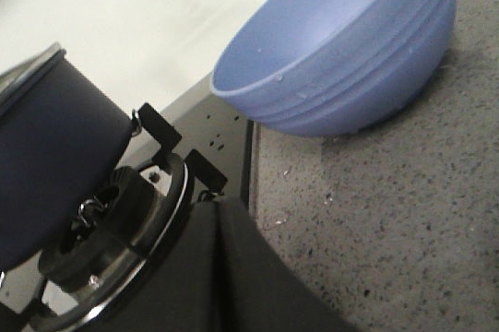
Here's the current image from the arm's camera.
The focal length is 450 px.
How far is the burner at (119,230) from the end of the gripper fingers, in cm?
22.8 centimeters
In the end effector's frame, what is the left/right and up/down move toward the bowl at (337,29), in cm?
right by 4.9 centimeters, up by 3.6 centimeters
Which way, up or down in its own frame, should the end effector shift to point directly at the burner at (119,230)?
down
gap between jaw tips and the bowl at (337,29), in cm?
10.7 centimeters
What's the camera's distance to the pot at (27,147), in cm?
28.3 centimeters
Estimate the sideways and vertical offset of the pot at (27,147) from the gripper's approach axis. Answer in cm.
left by 11.9 centimeters, down by 5.0 centimeters
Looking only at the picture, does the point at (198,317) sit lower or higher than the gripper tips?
lower
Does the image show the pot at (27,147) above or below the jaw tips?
above
